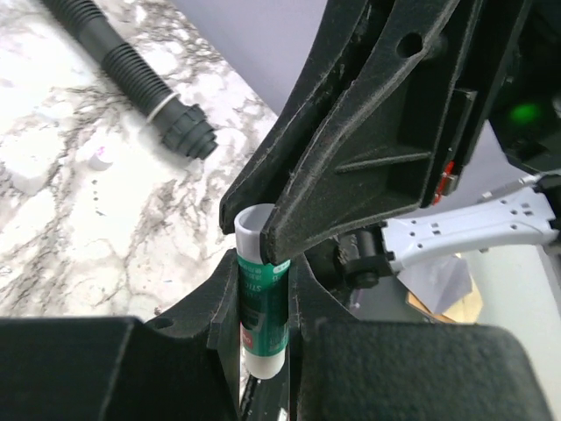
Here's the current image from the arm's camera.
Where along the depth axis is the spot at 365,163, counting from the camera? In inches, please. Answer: 4.8 inches
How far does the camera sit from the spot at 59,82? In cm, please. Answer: 38.5 centimetres
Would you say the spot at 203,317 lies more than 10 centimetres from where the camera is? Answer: No
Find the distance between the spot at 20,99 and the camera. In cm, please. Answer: 34.9 centimetres
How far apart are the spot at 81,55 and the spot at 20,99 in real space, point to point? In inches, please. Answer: 4.2 inches
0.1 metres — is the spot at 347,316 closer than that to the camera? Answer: Yes
